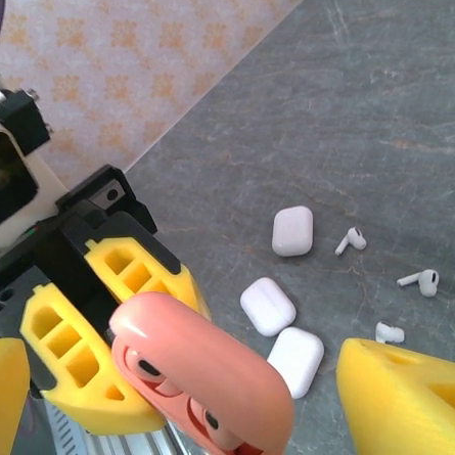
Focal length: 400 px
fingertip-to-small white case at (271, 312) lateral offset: 9.0 centimeters right
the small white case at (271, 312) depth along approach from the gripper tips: 24.4 centimeters
